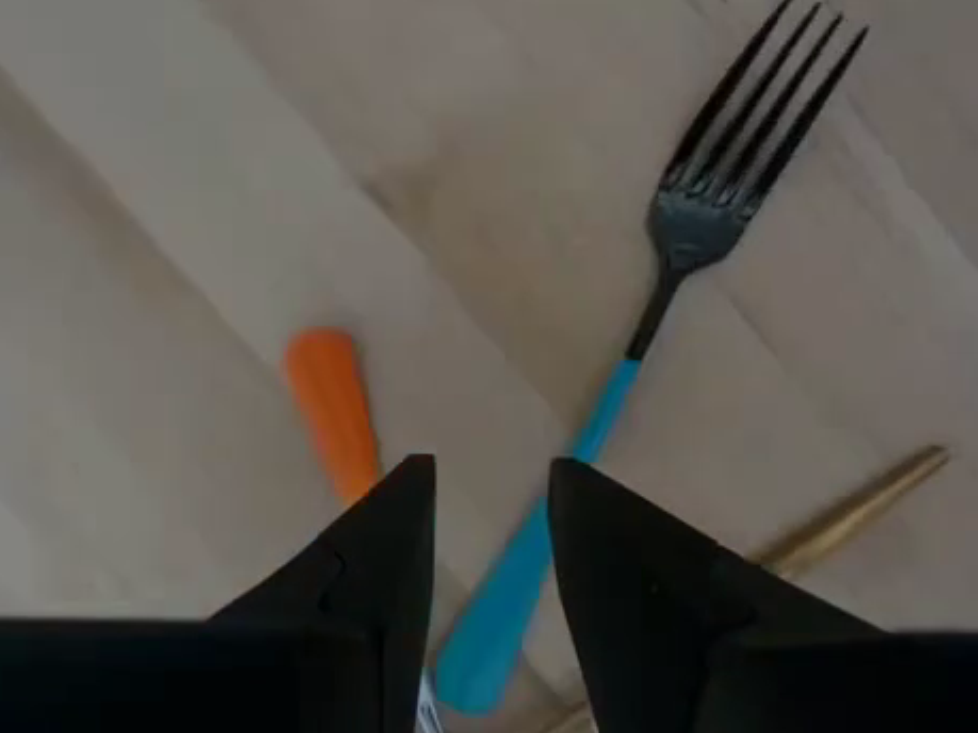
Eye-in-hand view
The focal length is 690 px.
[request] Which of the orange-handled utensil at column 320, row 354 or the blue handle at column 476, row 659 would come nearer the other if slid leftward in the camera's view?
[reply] the blue handle
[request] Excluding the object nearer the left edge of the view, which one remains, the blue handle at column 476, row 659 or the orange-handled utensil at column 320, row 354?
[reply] the blue handle
